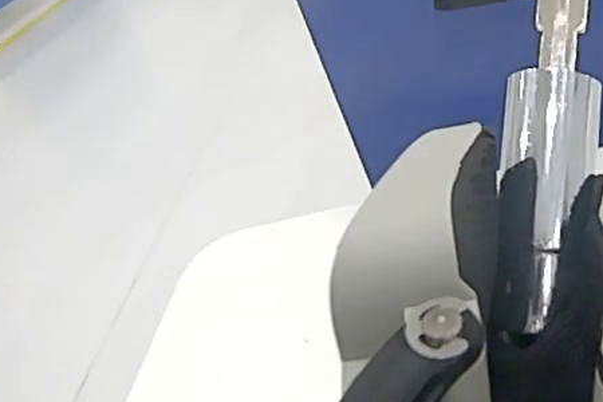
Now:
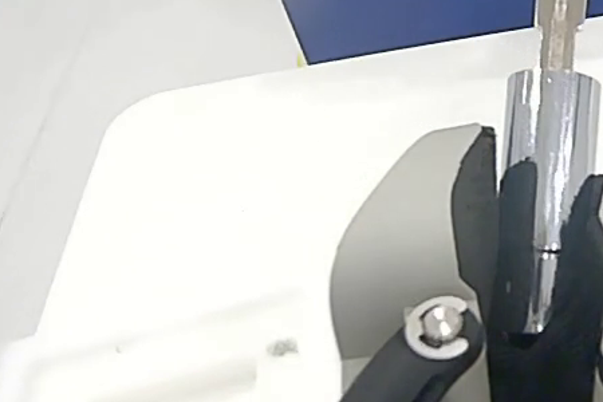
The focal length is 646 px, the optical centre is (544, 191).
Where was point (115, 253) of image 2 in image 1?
[182, 386]
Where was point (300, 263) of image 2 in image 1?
hidden
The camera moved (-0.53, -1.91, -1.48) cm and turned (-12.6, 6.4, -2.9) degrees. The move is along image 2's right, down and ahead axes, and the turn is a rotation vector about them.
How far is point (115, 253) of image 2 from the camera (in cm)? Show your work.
In image 1: (182, 386)
Lens distortion: too large to triangulate
Depth by eye: about 47.4 cm
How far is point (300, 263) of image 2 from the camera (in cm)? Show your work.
In image 1: hidden, so can't triangulate
Depth by eye: about 46.1 cm
